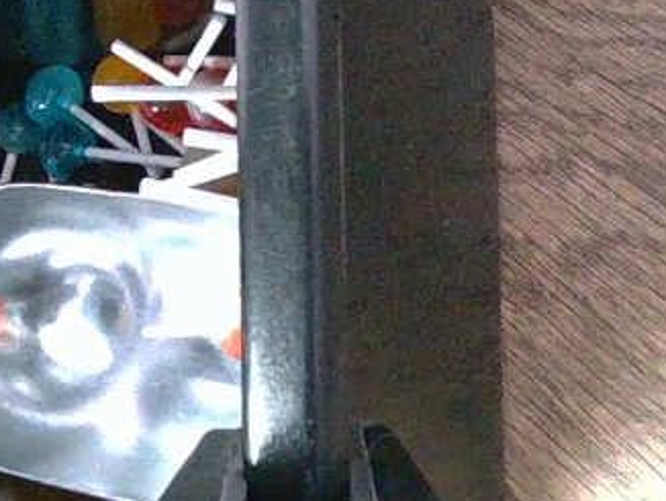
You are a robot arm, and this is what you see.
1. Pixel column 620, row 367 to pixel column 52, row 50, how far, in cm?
13.9 cm
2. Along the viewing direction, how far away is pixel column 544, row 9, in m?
0.140 m
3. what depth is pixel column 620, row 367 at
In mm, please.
135 mm
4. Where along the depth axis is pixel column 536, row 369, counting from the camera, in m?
0.144 m
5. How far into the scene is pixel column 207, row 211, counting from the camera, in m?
0.150 m
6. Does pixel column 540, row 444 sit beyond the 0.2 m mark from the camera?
No
